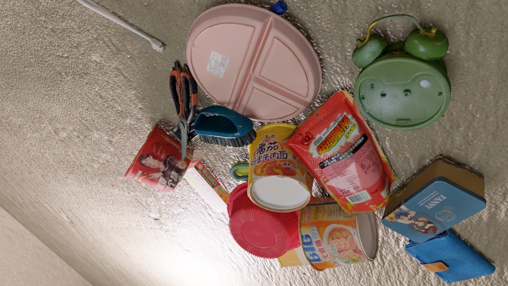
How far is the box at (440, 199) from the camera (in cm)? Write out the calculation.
Opposite edges: (384, 225), (479, 172)
True size ≈ 18.1 cm
Size in the image = √((479 − 384)² + (225 − 172)²) = 109 px
Focal length ≈ 360 px
Distance from the camera = focal length × true size / size in the image = 360 × 18.1 / 109 = 59.8 cm
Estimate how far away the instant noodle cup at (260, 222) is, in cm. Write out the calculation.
Opposite edges: (246, 182), (246, 251)
True size ≈ 14.5 cm
Size in the image = 251 − 182 = 69 px
Distance from the camera = focal length × true size / size in the image = 360 × 14.5 / 69 = 75.7 cm
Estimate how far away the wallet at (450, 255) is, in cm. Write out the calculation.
Opposite edges: (404, 247), (494, 270)
True size ≈ 18.4 cm
Size in the image = √((494 − 404)² + (270 − 247)²) = 93 px
Distance from the camera = focal length × true size / size in the image = 360 × 18.4 / 93 = 71.2 cm
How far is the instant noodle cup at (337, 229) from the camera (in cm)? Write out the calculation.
Opposite edges: (298, 233), (377, 233)
True size ≈ 15.4 cm
Size in the image = 377 − 298 = 79 px
Distance from the camera = focal length × true size / size in the image = 360 × 15.4 / 79 = 70.2 cm
